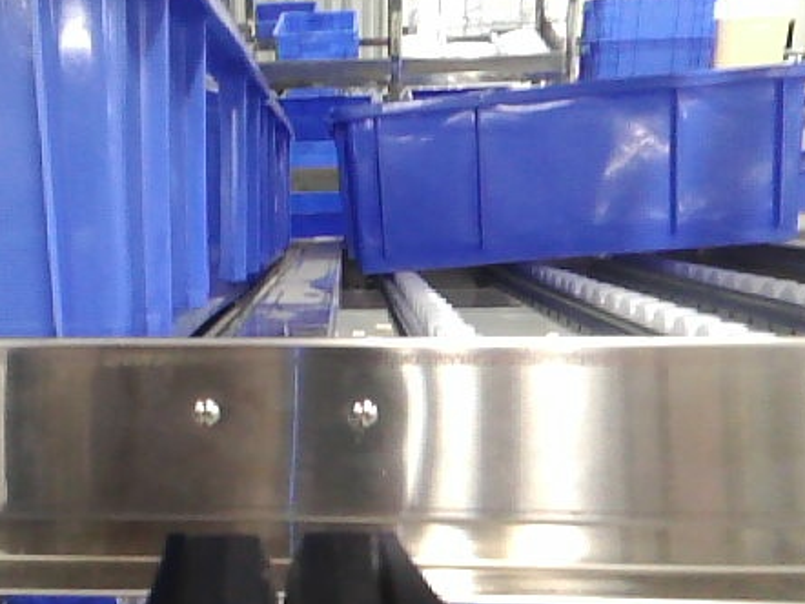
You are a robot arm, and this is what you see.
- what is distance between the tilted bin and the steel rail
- around 0.681m
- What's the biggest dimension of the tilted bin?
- around 0.444m
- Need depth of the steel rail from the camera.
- around 0.323m
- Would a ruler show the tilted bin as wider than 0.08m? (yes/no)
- yes
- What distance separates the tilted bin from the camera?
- around 0.898m
